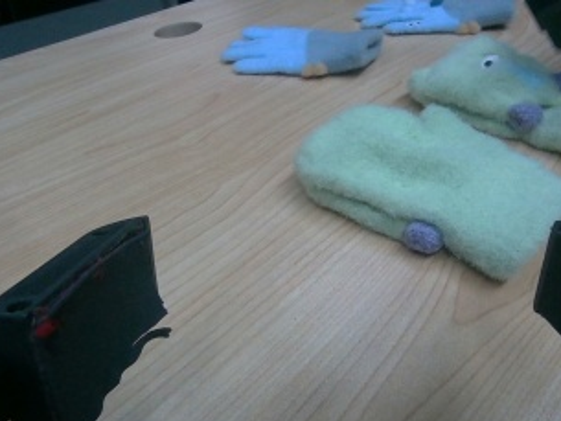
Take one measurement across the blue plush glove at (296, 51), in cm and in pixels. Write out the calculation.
Physical span ≈ 12.7 cm
Edges: (225, 50), (378, 54)
Span in pixels = sqrt((378 - 225)^2 + (54 - 50)^2) = 153 px
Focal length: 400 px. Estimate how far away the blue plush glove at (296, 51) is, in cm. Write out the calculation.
Depth = focal length * physical span / span in pixels = 400 * 12.7 / 153 = 33.2 cm
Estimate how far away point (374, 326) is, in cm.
14.1
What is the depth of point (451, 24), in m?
0.34
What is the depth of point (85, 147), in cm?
24.9
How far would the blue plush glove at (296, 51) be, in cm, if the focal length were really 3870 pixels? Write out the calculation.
Depth = focal length * physical span / span in pixels = 3870 * 12.7 / 153 = 321.2 cm
